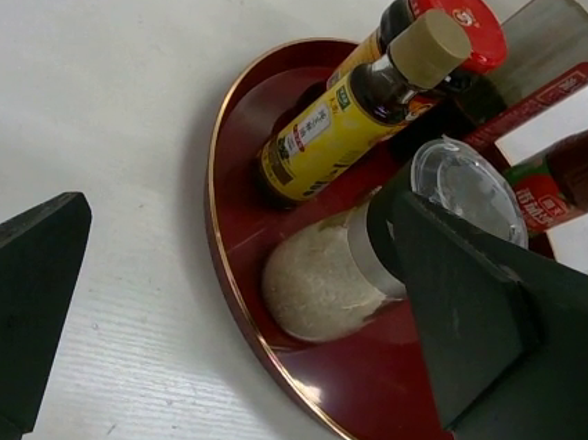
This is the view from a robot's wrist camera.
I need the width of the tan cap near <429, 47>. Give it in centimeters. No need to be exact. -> 4 cm
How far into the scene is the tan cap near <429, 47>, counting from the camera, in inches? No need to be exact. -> 9 in
